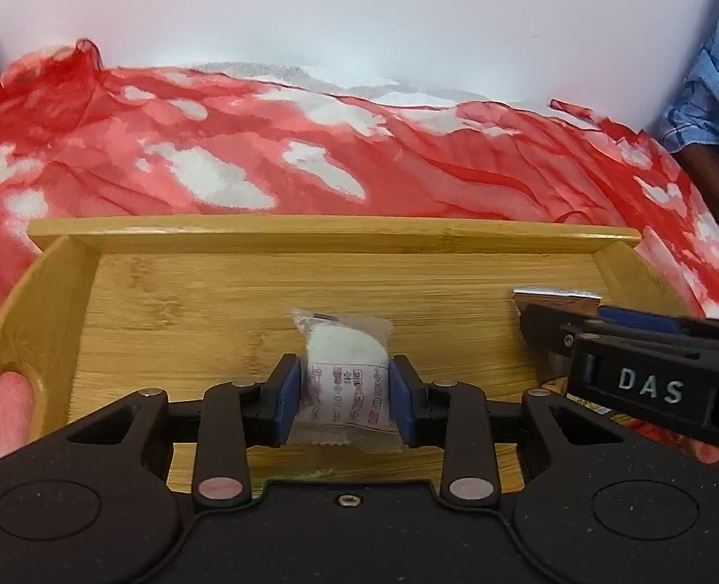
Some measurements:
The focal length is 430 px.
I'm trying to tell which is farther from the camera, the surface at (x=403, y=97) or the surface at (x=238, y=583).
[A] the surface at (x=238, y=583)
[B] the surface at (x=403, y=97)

B

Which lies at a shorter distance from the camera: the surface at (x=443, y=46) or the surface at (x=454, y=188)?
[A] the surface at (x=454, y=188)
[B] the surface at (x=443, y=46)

A

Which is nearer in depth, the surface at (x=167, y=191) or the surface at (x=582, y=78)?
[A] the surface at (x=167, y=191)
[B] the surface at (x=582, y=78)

A

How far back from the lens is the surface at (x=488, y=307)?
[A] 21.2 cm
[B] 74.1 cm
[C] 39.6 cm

A

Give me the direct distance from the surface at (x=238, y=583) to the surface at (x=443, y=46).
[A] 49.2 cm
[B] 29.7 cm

A

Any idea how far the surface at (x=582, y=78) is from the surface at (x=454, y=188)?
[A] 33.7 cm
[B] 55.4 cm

A

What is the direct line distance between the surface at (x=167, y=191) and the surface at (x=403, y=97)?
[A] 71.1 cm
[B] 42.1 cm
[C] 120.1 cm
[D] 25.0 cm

D

